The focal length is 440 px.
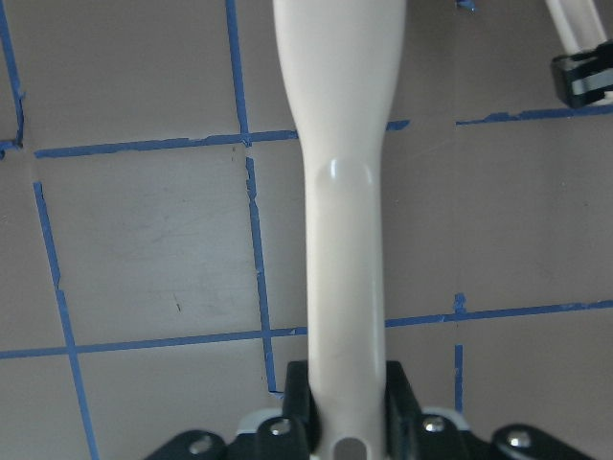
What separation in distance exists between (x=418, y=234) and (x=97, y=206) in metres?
0.374

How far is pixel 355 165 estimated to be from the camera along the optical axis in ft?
0.430

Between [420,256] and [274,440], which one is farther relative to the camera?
[420,256]

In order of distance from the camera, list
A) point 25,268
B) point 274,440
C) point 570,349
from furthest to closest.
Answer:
point 570,349
point 25,268
point 274,440

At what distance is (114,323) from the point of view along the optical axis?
21.32 inches

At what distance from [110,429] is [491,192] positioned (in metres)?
0.562

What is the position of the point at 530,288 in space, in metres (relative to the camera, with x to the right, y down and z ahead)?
(0.272, 0.071, 0.548)

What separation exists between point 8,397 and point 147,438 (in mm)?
181

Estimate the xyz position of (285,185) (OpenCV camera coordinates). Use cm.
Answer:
(-2.7, -5.3, 51.1)

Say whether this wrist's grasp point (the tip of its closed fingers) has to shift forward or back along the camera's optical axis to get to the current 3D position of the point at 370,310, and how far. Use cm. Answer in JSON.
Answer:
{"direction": "back", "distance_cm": 2.9}

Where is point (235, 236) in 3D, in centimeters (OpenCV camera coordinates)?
(-8.7, 0.5, 52.2)

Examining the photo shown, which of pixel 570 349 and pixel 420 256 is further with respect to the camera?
pixel 570 349

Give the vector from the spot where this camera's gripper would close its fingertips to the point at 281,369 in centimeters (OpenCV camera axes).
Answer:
(-4.8, 11.7, 40.3)

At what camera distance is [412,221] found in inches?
20.61

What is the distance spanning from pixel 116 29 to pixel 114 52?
0.023 meters

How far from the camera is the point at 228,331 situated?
548 millimetres

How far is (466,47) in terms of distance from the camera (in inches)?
18.99

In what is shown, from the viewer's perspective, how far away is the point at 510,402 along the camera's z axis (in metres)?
0.585

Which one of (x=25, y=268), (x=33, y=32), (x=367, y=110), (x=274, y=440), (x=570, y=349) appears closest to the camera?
(x=274, y=440)

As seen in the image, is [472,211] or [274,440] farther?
[472,211]

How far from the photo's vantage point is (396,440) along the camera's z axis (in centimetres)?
13.0

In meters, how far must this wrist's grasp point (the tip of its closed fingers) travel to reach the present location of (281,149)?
0.375

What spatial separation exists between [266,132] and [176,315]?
24.6 cm

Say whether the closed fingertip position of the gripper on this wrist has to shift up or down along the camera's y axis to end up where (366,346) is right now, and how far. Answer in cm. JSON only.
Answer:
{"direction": "up", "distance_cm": 2.4}

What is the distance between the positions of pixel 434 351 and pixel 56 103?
1.734 ft

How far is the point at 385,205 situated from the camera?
51.8cm

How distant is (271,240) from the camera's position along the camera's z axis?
52.4 cm
